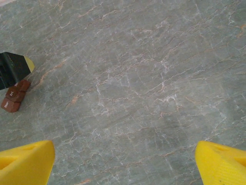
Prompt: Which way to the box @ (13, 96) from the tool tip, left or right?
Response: My answer: left.

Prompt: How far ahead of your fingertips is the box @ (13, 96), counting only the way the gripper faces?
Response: Estimated 25.3 cm.

